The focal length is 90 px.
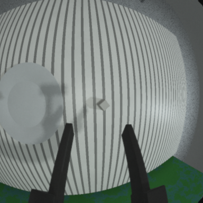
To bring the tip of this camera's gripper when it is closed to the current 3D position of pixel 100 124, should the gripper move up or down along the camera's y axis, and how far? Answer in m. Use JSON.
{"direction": "down", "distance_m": 0.038}

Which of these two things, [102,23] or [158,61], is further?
[158,61]

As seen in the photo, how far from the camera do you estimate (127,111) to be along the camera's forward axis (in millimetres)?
312

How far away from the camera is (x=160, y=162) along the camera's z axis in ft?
1.479

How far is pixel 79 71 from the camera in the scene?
252mm

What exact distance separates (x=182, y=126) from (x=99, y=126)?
0.685 meters

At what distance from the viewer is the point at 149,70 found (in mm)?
336

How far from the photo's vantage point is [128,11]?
29.6 centimetres

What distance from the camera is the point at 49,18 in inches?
7.79

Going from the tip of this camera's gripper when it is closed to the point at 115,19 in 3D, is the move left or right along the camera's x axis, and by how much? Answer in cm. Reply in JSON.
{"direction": "right", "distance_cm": 7.6}

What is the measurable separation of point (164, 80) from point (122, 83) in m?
0.254

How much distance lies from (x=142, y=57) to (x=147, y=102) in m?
0.180

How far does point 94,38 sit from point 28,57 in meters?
0.223

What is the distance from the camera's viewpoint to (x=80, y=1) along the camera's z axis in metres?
0.223

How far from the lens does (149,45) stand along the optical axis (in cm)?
33.6

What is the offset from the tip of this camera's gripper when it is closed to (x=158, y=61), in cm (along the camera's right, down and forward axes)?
(27.9, -22.3, 24.9)

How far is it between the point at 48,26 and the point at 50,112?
0.960 feet

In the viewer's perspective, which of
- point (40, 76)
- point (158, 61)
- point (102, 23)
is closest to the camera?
point (40, 76)

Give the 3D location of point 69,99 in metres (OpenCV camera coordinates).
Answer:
(-0.090, -0.005, 0.249)

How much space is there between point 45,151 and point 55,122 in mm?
124

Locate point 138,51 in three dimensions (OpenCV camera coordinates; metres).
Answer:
(0.156, -0.198, 0.315)

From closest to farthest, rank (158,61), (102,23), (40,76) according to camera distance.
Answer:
(40,76) < (102,23) < (158,61)

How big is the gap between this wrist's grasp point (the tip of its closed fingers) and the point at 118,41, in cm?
31.7

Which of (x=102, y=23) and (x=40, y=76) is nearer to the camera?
(x=40, y=76)

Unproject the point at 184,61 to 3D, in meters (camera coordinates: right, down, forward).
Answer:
(2.249, -1.026, 1.605)

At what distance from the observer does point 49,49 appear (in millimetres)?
217
